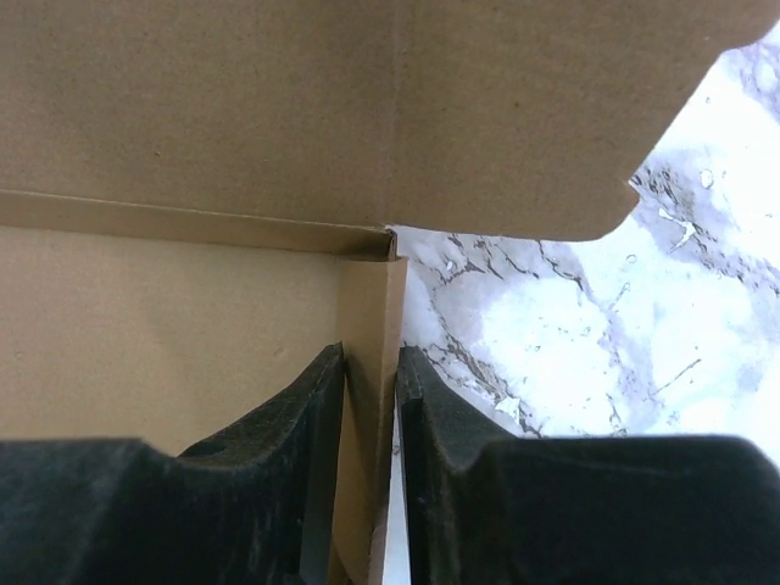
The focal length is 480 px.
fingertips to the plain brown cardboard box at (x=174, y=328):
6.8 cm
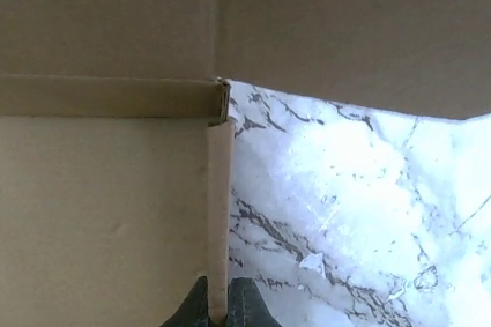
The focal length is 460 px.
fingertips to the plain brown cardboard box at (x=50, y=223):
6.2 cm
